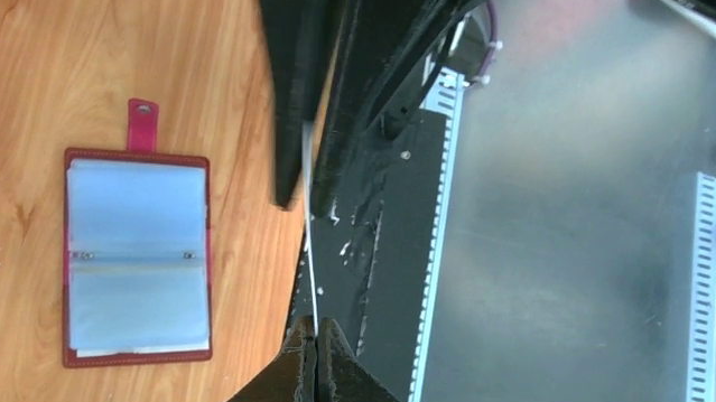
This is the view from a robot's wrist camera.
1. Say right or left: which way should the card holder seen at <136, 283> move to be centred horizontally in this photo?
Right
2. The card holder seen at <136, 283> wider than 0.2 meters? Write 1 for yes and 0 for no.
0
